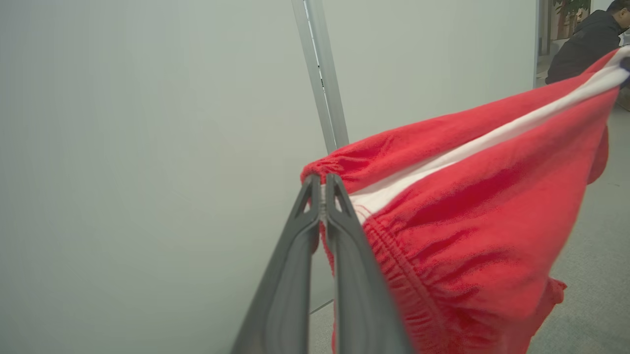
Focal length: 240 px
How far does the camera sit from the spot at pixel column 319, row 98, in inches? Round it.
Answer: 21 inches.
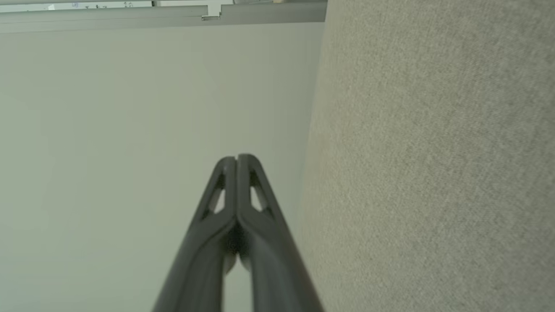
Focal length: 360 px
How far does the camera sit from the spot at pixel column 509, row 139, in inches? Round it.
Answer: 7 inches.
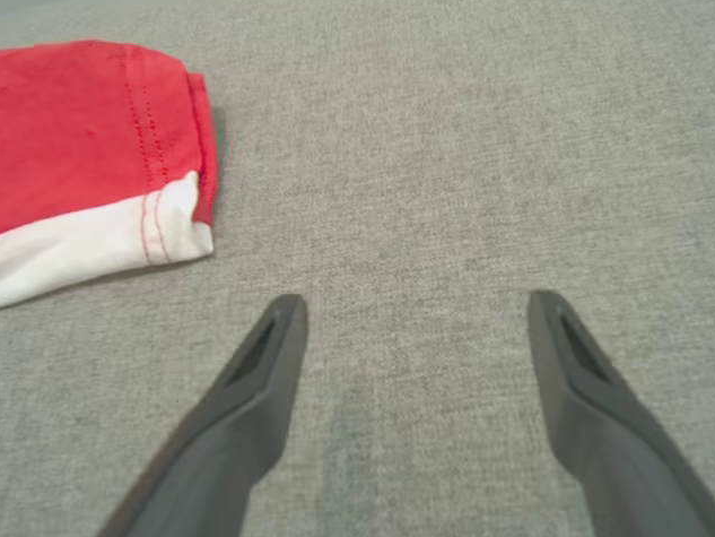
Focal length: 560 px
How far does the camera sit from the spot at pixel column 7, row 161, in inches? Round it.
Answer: 8 inches.
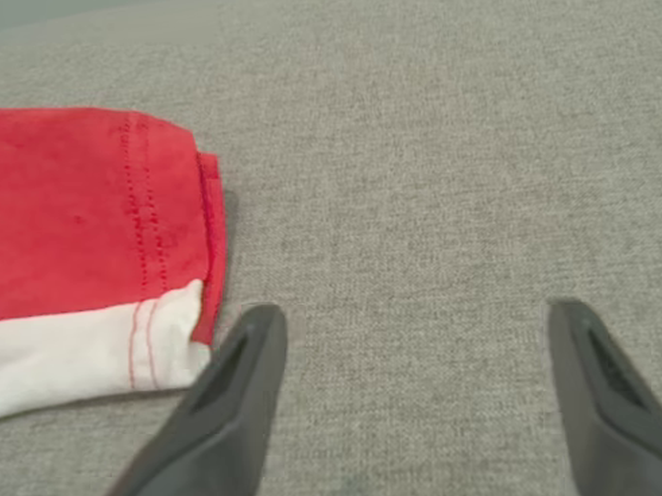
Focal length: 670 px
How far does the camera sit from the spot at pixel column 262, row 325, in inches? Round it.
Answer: 4 inches.
